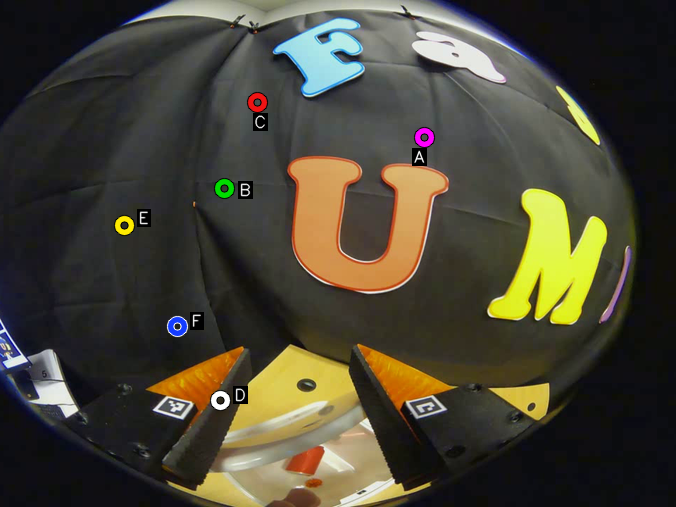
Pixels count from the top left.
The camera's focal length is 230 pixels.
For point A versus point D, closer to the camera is point D.
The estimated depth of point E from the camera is 35 cm.
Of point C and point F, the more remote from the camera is point F.
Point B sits 47 cm from the camera.
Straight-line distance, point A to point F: 81 cm.
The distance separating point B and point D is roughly 52 cm.
